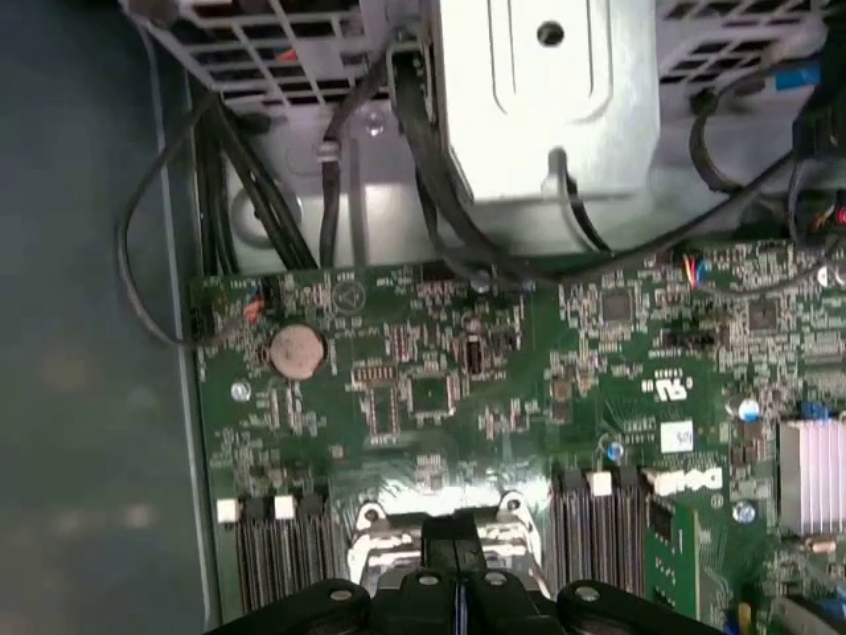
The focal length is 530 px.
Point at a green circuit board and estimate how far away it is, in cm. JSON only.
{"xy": [447, 397], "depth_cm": 20.3}
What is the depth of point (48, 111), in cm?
13.1
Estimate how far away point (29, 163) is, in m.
0.123
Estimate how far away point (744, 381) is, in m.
0.205
